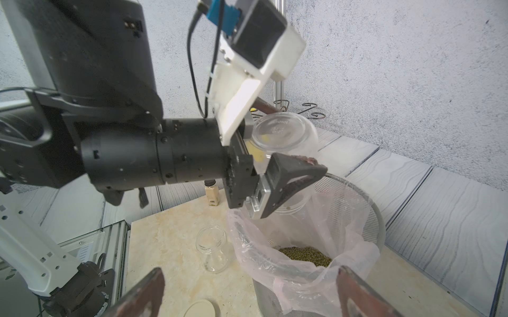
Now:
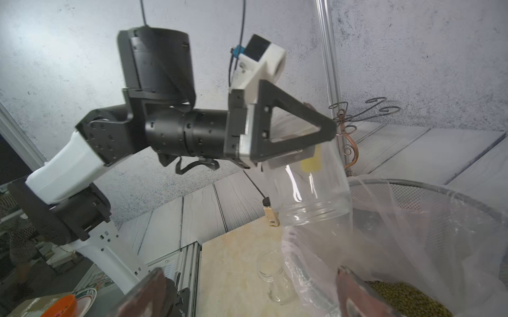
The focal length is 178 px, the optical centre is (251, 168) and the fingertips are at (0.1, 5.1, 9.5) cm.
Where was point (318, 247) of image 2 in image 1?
[256, 220]
